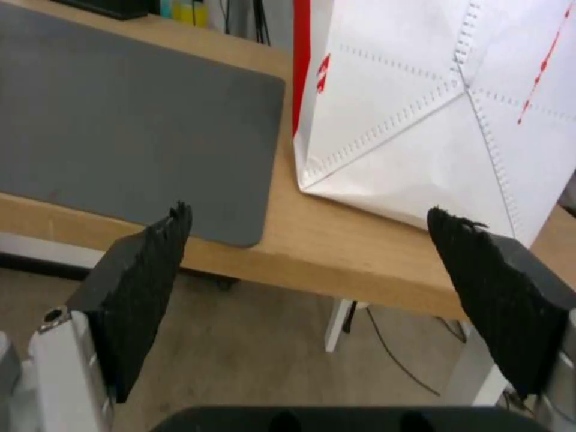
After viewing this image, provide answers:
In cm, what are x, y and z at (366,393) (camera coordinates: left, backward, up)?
(-27.9, -102.9, -47.4)

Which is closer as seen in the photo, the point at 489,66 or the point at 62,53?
the point at 489,66

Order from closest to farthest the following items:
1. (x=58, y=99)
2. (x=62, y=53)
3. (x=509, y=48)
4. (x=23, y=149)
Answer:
(x=509, y=48) → (x=23, y=149) → (x=58, y=99) → (x=62, y=53)

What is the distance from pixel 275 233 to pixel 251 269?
0.089 ft

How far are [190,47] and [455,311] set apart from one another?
543mm

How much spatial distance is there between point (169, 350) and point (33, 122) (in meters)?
0.844

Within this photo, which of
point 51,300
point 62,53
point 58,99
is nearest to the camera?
point 58,99

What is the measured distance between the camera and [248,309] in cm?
116.5

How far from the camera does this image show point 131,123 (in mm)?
295

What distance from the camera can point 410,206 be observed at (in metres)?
0.243

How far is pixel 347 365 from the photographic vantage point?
109.5 cm

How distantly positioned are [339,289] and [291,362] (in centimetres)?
90.1

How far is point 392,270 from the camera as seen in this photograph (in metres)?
0.223

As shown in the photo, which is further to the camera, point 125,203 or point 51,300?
point 51,300

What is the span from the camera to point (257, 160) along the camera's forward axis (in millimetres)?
296

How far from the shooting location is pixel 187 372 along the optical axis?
0.939 metres

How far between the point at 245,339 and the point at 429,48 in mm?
999

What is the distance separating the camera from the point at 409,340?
1245 mm

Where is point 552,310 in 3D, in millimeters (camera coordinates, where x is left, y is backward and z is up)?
(-67, -72, -18)

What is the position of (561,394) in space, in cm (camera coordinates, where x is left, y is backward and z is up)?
(-6.7, -7.0, -3.3)

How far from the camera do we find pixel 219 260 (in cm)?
21.1

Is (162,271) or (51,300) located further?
(51,300)

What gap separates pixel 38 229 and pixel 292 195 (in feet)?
0.625
